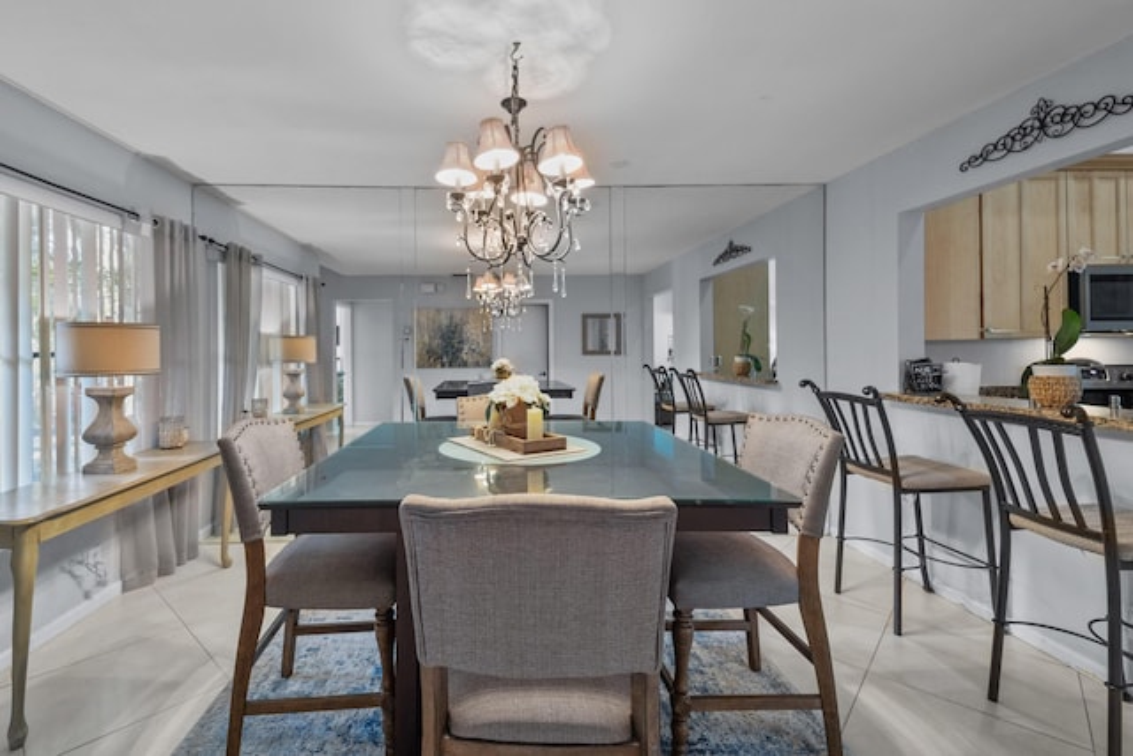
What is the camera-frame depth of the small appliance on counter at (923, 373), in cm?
321.7
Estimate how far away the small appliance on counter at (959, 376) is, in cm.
311.1
